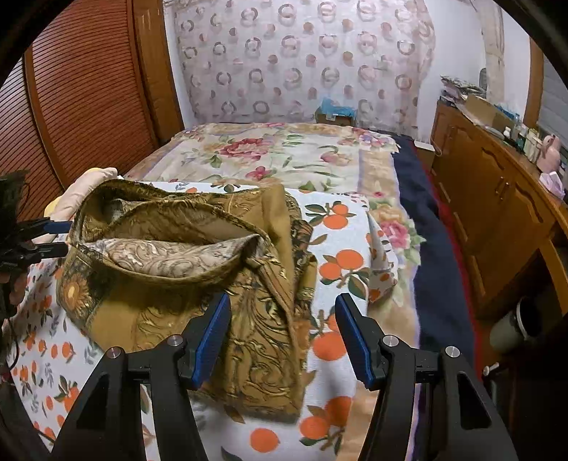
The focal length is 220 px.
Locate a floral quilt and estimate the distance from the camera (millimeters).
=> (284,158), 969 mm
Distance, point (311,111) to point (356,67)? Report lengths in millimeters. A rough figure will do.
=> 573
